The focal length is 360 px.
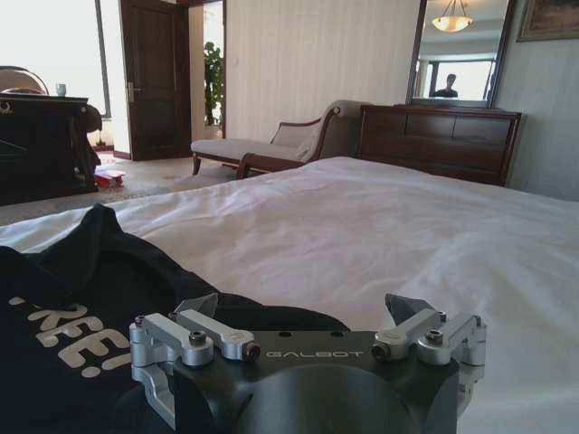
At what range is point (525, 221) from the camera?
29.60 inches

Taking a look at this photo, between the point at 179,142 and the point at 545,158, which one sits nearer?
the point at 545,158

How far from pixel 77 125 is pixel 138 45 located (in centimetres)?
188.5

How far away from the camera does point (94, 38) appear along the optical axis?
4.673 metres

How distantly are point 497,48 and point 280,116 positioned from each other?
7.188ft

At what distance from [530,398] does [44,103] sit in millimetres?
3343

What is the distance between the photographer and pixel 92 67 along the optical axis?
4.740 meters

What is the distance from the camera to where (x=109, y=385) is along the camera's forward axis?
0.951 ft

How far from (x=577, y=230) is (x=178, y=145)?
502.0 cm

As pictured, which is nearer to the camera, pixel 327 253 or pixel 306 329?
pixel 306 329

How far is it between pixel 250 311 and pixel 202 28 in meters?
5.364

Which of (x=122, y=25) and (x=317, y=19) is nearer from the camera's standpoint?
(x=317, y=19)

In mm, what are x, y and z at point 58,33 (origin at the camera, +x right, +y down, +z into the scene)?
(-2826, -2324, 4381)

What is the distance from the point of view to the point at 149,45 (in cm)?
452.2

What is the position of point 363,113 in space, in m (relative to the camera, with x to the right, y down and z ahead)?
(0.654, -0.893, 2.963)

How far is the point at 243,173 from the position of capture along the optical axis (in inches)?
76.34

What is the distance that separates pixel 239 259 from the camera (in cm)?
53.3

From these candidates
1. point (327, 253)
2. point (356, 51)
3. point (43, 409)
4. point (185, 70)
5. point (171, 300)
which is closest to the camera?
point (43, 409)

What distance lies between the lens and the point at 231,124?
4.584 m

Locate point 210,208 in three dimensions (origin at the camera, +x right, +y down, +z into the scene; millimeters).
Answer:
(-163, -25, 775)

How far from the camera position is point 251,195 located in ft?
2.862

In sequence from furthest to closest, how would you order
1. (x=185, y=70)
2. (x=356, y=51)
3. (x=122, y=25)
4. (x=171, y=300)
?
(x=185, y=70)
(x=122, y=25)
(x=356, y=51)
(x=171, y=300)

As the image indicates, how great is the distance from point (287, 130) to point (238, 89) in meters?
1.001
